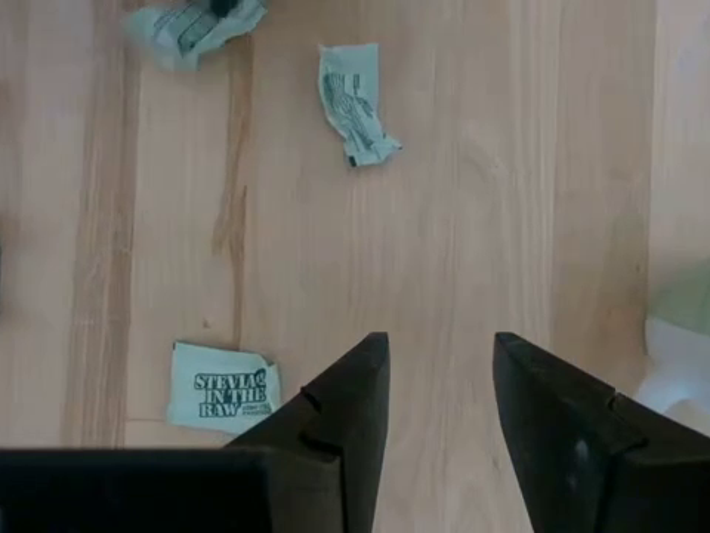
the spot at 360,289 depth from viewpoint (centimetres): 21.4
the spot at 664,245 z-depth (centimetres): 21.5
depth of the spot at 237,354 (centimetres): 21.0
